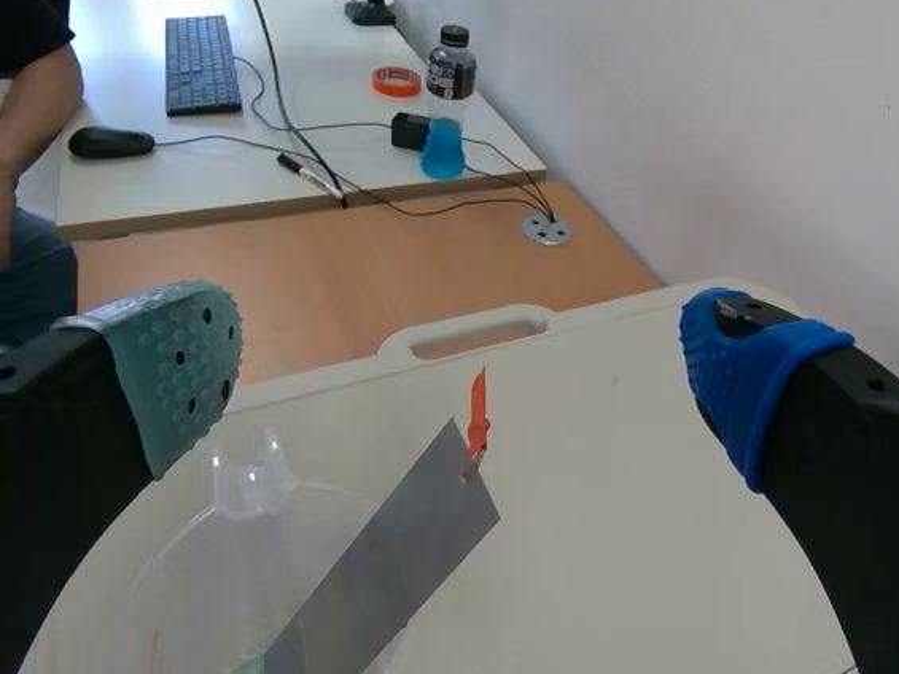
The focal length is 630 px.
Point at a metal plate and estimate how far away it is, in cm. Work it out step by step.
Location: (552, 234)
Opposite edges: (524, 224), (570, 236)
Span in pixels = sqrt((570 - 524)**2 + (236 - 224)**2) = 48 px
Actual span ~ 6.9 cm
Depth = focal length * actual span / span in pixels = 630 * 6.9 / 48 = 90.6 cm
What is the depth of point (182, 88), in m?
1.00
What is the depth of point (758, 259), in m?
0.71
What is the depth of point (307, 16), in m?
1.34
